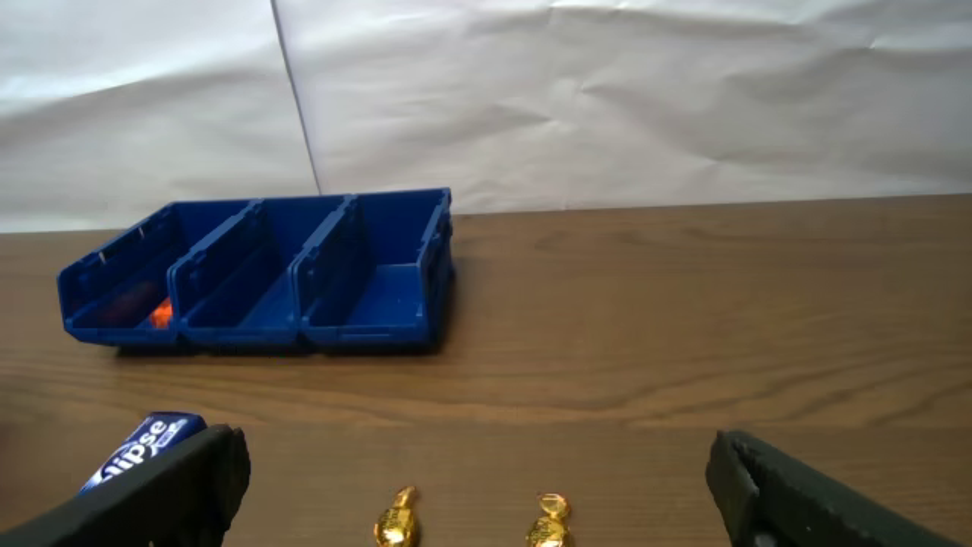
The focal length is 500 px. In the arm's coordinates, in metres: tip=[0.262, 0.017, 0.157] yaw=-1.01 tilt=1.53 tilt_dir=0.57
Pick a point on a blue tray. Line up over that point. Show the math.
Blue tray: at (319, 271)
Where the gripper would land: below the image
Gap right in the image ≈ -0.147 m
Gap up in the image ≈ 0.270 m
Image right, in the arm's axes = (cos(yaw), sin(yaw)) = (cos(-1.01), sin(-1.01)) = (0.532, -0.847)
Image up, in the arm's axes = (-sin(yaw), cos(yaw)) = (0.847, 0.532)
Move = gap right * image right + gap up * image up = -0.147 * (0.532, -0.847) + 0.270 * (0.847, 0.532) = (0.150, 0.268) m
Target = tip + move = (0.262, 0.017) + (0.150, 0.268) = (0.412, 0.285) m
Distance to move = sqrt(0.150^2 + 0.268^2) = 0.307 m
Lined up before moving (within 0.02 m)? 0.307 >= 0.02, so no
